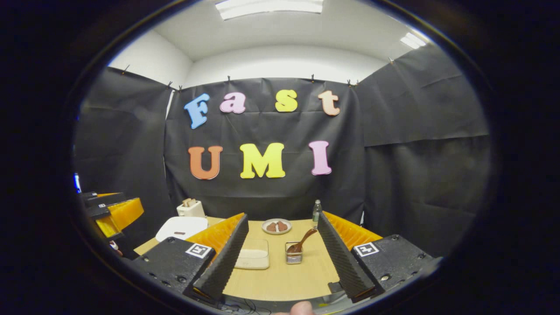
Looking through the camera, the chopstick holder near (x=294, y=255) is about 46 cm away.
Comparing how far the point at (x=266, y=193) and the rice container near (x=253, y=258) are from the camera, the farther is the point at (x=266, y=193).
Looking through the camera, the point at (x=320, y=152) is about 115 cm away.
